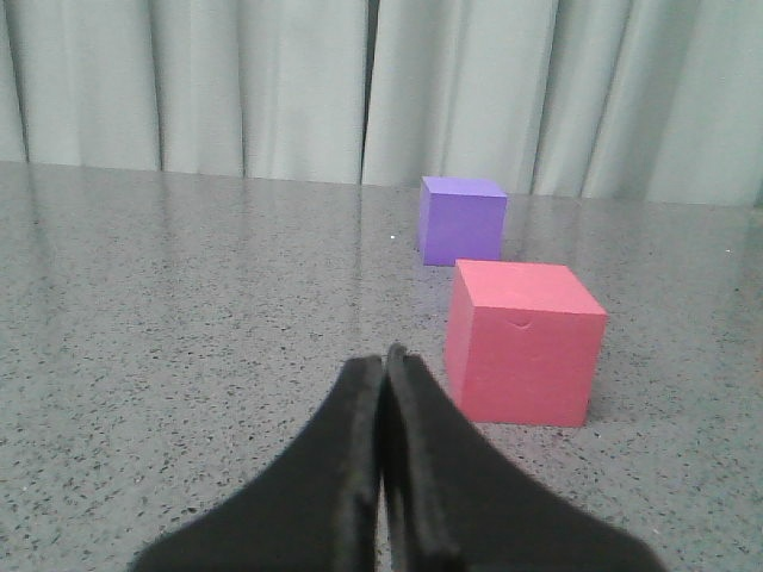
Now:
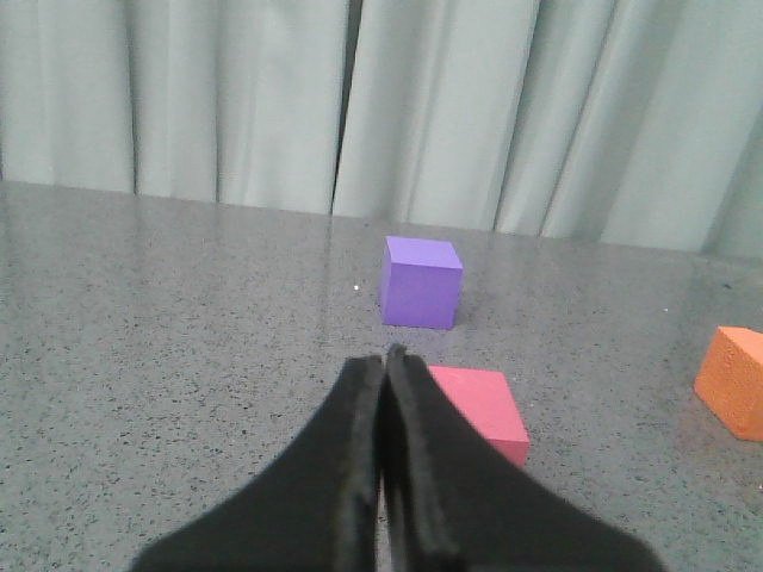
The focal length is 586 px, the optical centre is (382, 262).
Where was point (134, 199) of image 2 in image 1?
[160, 176]
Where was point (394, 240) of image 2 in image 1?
[431, 179]
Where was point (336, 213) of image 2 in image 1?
[366, 182]
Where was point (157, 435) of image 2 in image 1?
[191, 351]
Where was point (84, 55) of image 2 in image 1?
[107, 30]
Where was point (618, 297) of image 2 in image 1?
[673, 242]
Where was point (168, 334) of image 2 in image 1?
[199, 273]
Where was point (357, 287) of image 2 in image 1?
[393, 237]
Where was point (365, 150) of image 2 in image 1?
[393, 114]
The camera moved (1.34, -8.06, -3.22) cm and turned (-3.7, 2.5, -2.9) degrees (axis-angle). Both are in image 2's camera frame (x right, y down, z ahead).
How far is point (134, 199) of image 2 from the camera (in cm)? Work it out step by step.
Match in image 1: (160, 176)
Lens distortion: small
Without the rotation = (160, 176) rotated by (3.7, -2.5, 2.9) degrees = (133, 123)
Shift in y = 123 - 199 = -76 px
Pixels from centre = 123 - 262 = -139 px
Depth = (focal length × move down - pixels from centre × move ahead) / shift = (586 × (-8.06) - (-139) × (-3.22)) / (-76) = (-4723.16 - 447.58) / (-76) = -5170.74 / (-76) = 68.0 cm
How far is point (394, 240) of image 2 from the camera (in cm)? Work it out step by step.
Match in image 1: (431, 179)
Lens distortion: small
Without the rotation = (431, 179) rotated by (3.7, -2.5, 2.9) degrees = (411, 142)
Shift in y = 142 - 240 = -98 px
Pixels from centre = 142 - 262 = -120 px
Depth = (focal length × move down - pixels from centre × move ahead) / shift = (586 × (-8.06) - (-120) × (-3.22)) / (-98) = (-4723.16 - 386.4) / (-98) = -5109.56 / (-98) = 52.1 cm
